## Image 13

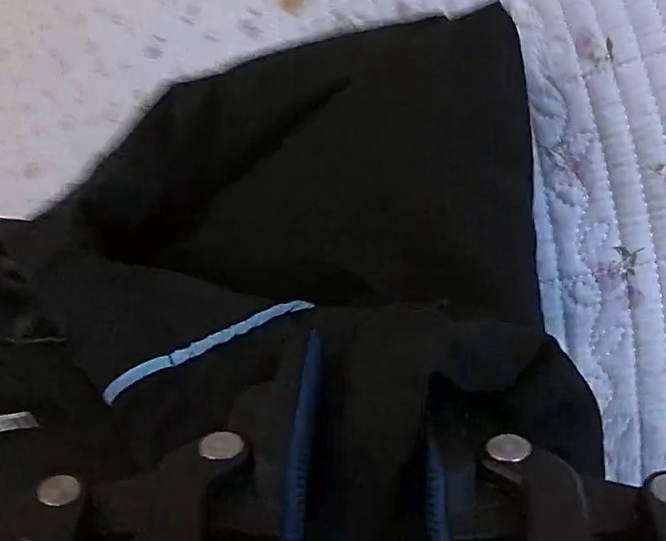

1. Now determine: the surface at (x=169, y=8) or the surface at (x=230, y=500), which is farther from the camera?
the surface at (x=169, y=8)
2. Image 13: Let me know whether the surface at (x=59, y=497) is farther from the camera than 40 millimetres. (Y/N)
Y
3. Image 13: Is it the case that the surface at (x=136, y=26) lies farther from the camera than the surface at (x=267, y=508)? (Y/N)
Y
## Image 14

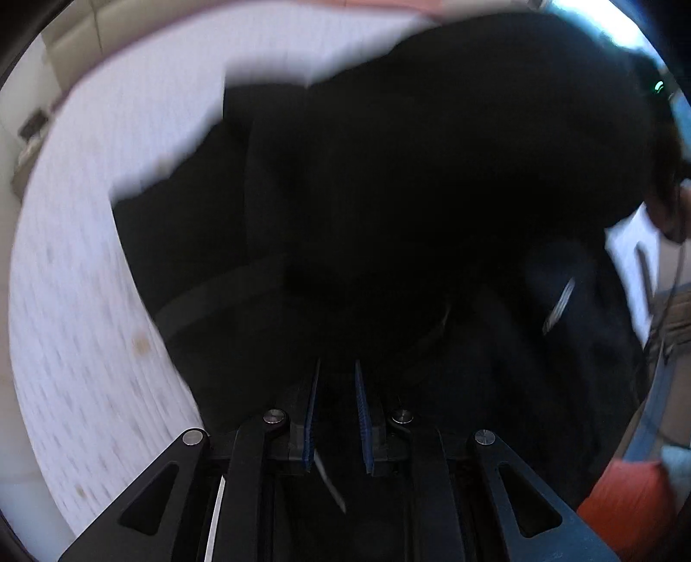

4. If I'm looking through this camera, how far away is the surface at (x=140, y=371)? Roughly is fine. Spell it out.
one hundred ninety millimetres
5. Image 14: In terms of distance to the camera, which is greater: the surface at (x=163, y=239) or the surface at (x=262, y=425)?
the surface at (x=163, y=239)
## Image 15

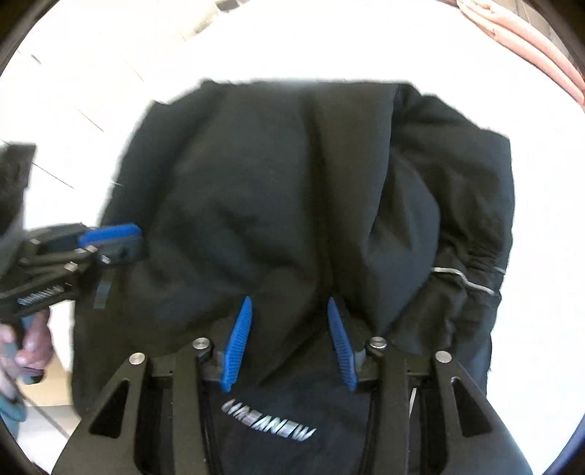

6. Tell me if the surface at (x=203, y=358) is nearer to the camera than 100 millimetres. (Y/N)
Y
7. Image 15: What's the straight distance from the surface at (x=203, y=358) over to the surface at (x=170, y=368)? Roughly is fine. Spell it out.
fifteen millimetres
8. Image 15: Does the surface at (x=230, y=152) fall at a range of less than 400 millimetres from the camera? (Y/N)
Y
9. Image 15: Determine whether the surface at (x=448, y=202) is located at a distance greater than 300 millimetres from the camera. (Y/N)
N
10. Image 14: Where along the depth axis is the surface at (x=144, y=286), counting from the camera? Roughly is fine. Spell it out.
two hundred ten millimetres
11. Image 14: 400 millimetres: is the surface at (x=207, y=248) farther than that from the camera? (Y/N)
N
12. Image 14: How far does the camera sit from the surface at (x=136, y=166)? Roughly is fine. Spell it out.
two hundred eighty-one millimetres
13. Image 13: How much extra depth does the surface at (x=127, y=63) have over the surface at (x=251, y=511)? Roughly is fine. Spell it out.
two hundred sixty-eight millimetres
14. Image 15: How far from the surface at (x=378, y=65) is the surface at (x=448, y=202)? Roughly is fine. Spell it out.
three hundred forty-one millimetres
